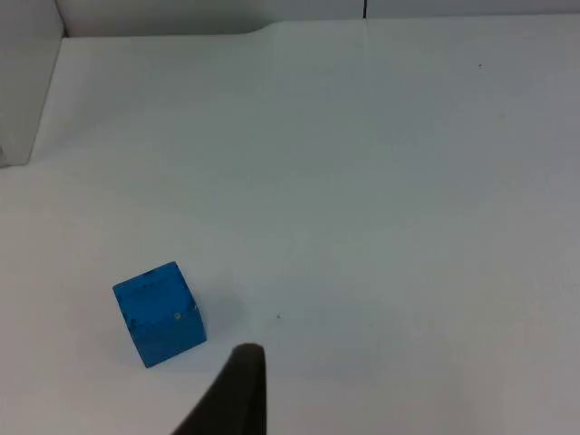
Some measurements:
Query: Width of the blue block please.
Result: 5.0 centimetres
